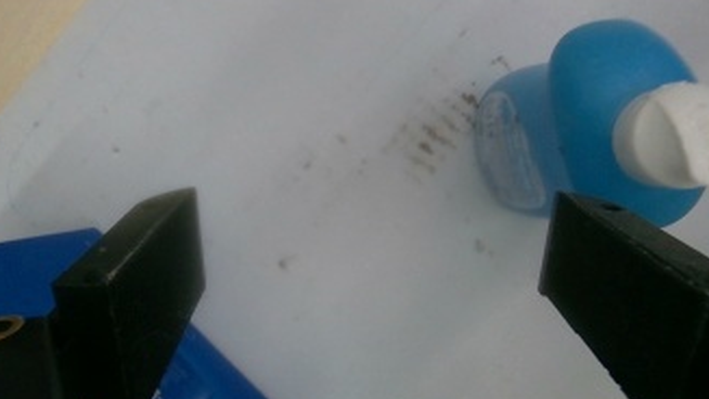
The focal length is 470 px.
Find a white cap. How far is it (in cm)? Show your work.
Position in the image: (677, 148)
Opposite edges: (678, 83), (678, 187)
Size in pixels = 187 − 83 = 104 px
True size ≈ 3.2 cm
Depth = focal length × true size ÷ size in pixels = 470 × 3.2 ÷ 104 = 14.5 cm
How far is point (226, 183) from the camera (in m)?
0.355
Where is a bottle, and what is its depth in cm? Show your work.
Position in the image: (601, 124)
Opposite edges: (550, 58), (667, 225)
Size in pixels = √((667 − 550)² + (225 − 58)²) = 204 px
True size ≈ 7.6 cm
Depth = focal length × true size ÷ size in pixels = 470 × 7.6 ÷ 204 = 17.5 cm
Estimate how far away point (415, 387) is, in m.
0.351
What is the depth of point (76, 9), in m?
0.357
